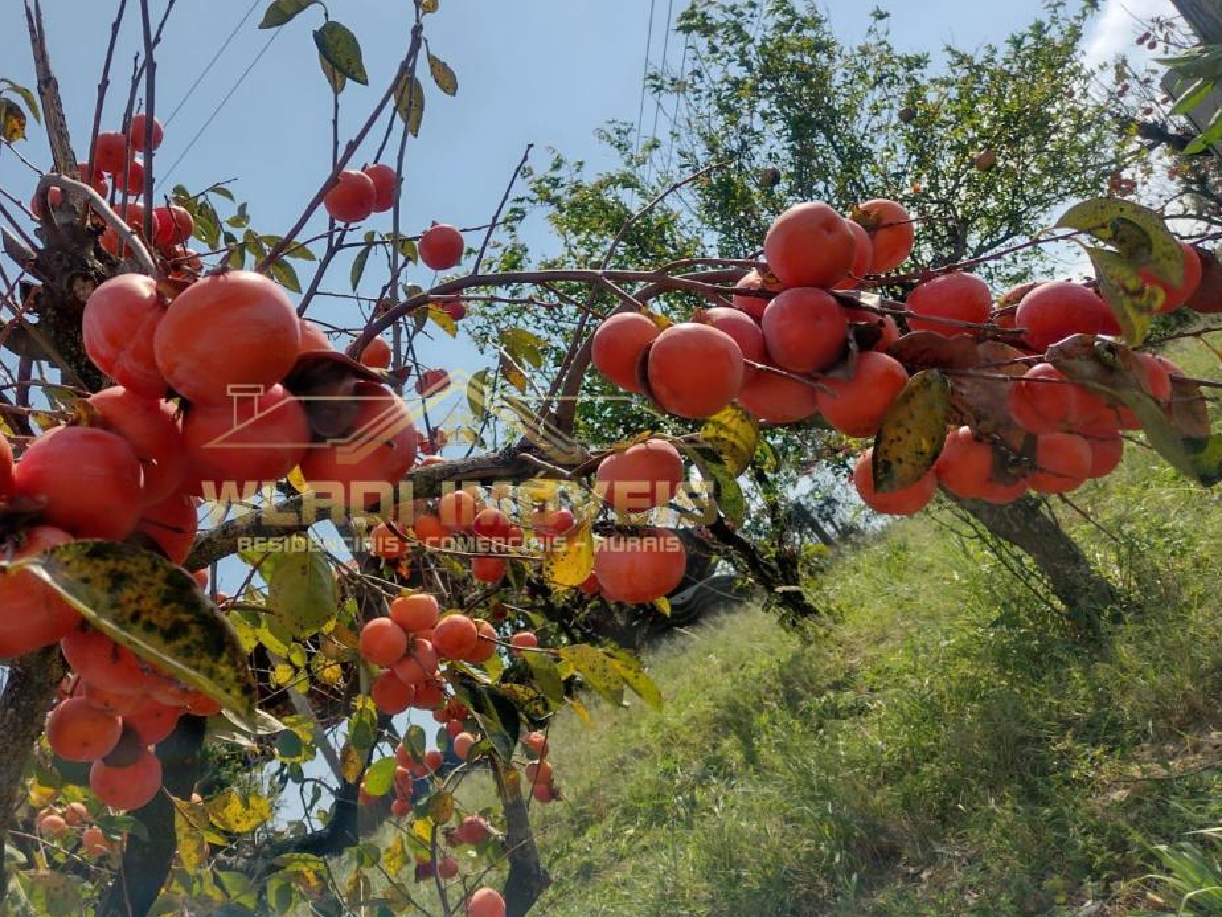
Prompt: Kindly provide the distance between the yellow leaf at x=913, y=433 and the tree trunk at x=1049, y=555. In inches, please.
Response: Roughly 114.8 in.

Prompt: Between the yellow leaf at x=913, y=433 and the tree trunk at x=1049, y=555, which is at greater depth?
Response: The tree trunk.

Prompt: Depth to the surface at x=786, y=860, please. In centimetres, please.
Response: Roughly 267.7 cm.

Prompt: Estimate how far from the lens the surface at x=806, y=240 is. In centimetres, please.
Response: Roughly 74.9 cm.

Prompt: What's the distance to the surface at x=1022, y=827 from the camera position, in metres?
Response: Roughly 2.274 m.

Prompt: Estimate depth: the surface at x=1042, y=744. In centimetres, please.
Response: Roughly 254.9 cm.

